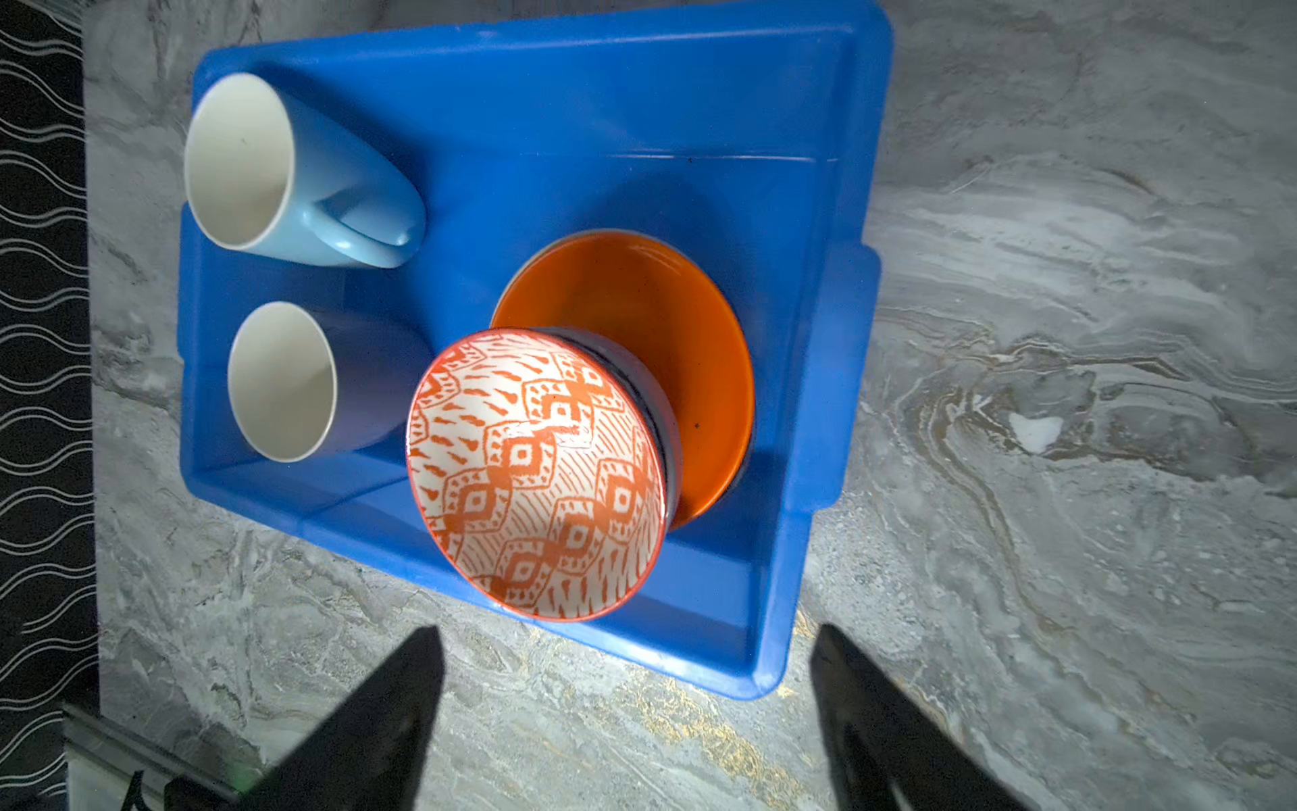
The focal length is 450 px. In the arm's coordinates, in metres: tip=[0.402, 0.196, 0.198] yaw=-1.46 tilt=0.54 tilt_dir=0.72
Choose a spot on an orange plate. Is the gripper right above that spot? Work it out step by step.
Orange plate: pixel (610, 282)
Spot straight below the gripper: (713, 491)
Gap right in the picture: about -0.052 m
Gap up in the picture: about 0.099 m
Picture right, in the arm's axes = (cos(yaw), sin(yaw)) = (cos(-1.46), sin(-1.46)) = (0.111, -0.994)
Picture up, in the arm's axes = (-sin(yaw), cos(yaw)) = (0.994, 0.111)
Move = gap right * picture right + gap up * picture up = -0.052 * (0.111, -0.994) + 0.099 * (0.994, 0.111) = (0.093, 0.063) m
New position = tip + move = (0.402, 0.196) + (0.093, 0.063) = (0.495, 0.259) m
Distance to move = sqrt(0.093^2 + 0.063^2) = 0.112 m
Lined up (within 0.02 m)? 0.112 >= 0.02, so no
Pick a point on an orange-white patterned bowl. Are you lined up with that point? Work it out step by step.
Orange-white patterned bowl: pixel (533, 457)
Spot straight below the gripper: (713, 491)
Gap right in the picture: about -0.074 m
Gap up in the picture: about 0.019 m
Picture right, in the arm's axes = (cos(yaw), sin(yaw)) = (cos(-1.46), sin(-1.46)) = (0.111, -0.994)
Picture up, in the arm's axes = (-sin(yaw), cos(yaw)) = (0.994, 0.111)
Move = gap right * picture right + gap up * picture up = -0.074 * (0.111, -0.994) + 0.019 * (0.994, 0.111) = (0.011, 0.076) m
New position = tip + move = (0.402, 0.196) + (0.011, 0.076) = (0.413, 0.272) m
Distance to move = sqrt(0.011^2 + 0.076^2) = 0.077 m
Lined up (within 0.02 m)? 0.077 >= 0.02, so no
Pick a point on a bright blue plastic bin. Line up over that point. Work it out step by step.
Bright blue plastic bin: pixel (686, 125)
Spot straight below the gripper: (713, 491)
Gap right in the picture: about -0.015 m
Gap up in the picture: about 0.175 m
Picture right, in the arm's axes = (cos(yaw), sin(yaw)) = (cos(-1.46), sin(-1.46)) = (0.111, -0.994)
Picture up, in the arm's axes = (-sin(yaw), cos(yaw)) = (0.994, 0.111)
Move = gap right * picture right + gap up * picture up = -0.015 * (0.111, -0.994) + 0.175 * (0.994, 0.111) = (0.172, 0.034) m
New position = tip + move = (0.402, 0.196) + (0.172, 0.034) = (0.574, 0.230) m
Distance to move = sqrt(0.172^2 + 0.034^2) = 0.175 m
Lined up before moving (within 0.02 m)? 0.175 >= 0.02, so no
